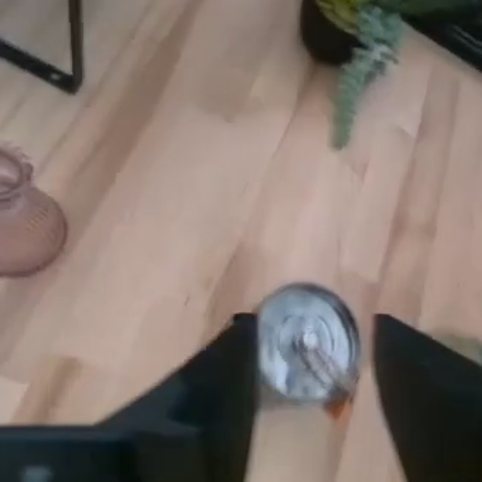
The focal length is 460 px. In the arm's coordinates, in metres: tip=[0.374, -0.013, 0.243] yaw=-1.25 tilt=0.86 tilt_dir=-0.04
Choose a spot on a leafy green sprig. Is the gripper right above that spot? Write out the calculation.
Leafy green sprig: at (366, 44)
Spot straight below the gripper: (159, 427)
Offset right in the image ≈ 0.149 m
Offset up in the image ≈ 0.350 m
Image right, in the arm's axes = (cos(yaw), sin(yaw)) = (cos(-1.25), sin(-1.25)) = (0.315, -0.949)
Image up, in the arm's axes = (-sin(yaw), cos(yaw)) = (0.949, 0.315)
Move = offset right × image right + offset up × image up = 0.149 × (0.315, -0.949) + 0.350 × (0.949, 0.315) = (0.379, -0.031) m
Target = tip + move = (0.374, -0.013) + (0.379, -0.031) = (0.753, -0.044) m
Length of the move = √(0.379² + (-0.031)²) = 0.380 m
Lined up (within 0.02 m)? 0.380 ≥ 0.02, so no
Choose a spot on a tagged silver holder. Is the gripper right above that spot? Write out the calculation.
Tagged silver holder: at (306, 339)
Spot straight below the gripper: (159, 427)
Offset right in the image ≈ 0.071 m
Offset up in the image ≈ 0.046 m
Image right, in the arm's axes = (cos(yaw), sin(yaw)) = (cos(-1.25), sin(-1.25)) = (0.315, -0.949)
Image up, in the arm's axes = (-sin(yaw), cos(yaw)) = (0.949, 0.315)
Move = offset right × image right + offset up × image up = 0.071 × (0.315, -0.949) + 0.046 × (0.949, 0.315) = (0.066, -0.053) m
Target = tip + move = (0.374, -0.013) + (0.066, -0.053) = (0.440, -0.066) m
Length of the move = √(0.066² + (-0.053)²) = 0.085 m
Lined up (within 0.02 m)? 0.085 ≥ 0.02, so no
